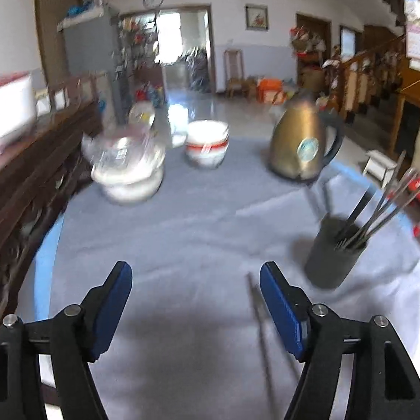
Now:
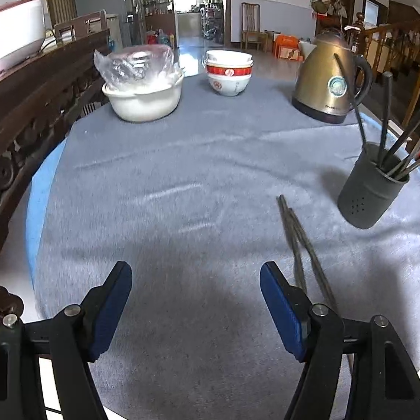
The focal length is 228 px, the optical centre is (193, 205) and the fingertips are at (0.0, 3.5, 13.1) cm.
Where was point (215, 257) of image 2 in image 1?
[195, 330]
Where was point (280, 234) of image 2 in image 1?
[247, 310]
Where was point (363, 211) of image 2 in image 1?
[328, 275]
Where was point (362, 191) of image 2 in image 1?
[322, 262]
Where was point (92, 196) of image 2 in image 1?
[89, 278]
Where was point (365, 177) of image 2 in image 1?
[325, 249]
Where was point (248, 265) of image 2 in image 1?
[221, 337]
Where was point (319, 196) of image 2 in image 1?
[287, 266]
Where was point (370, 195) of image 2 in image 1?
[329, 265]
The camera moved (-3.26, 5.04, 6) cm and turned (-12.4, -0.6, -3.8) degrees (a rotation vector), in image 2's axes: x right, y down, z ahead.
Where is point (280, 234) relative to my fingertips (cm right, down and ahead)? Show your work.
Match in image 1: (247, 310)
Lens distortion: large, but it has little effect on this depth
Without the rotation = (247, 310) rotated by (12.4, 0.6, 3.8) degrees = (241, 258)
Shift in x = 241 − 280 = -39 px
Pixels from centre = 241 − 193 = 48 px
Depth = (focal length × move right − pixels from centre × move ahead) / shift = (228 × (-3.26) − 48 × 6) / (-39) = (-743.28 − 288) / (-39) = -1031.28 / (-39) = 26.4 cm
Right of the camera ≈ 10.7 cm
Down from the camera ≈ 3.5 cm
Offset = (right, down, depth) − fingertips = (10.7, 3.5, 26.4) − (0.0, 3.5, 13.1) = (10.7, 0.0, 13.3) cm
Between the fingers? no
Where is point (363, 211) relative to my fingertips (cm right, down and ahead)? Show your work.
Match in image 1: (328, 275)
Lens distortion: too large to triangulate
Depth ≈ 24.3 cm
Right of the camera ≈ 22.7 cm
Down from the camera ≈ 0.8 cm
Offset = (right, down, depth) − fingertips = (22.7, 0.8, 24.3) − (0.0, 3.5, 13.1) = (22.7, -2.7, 11.2) cm
Between the fingers? no
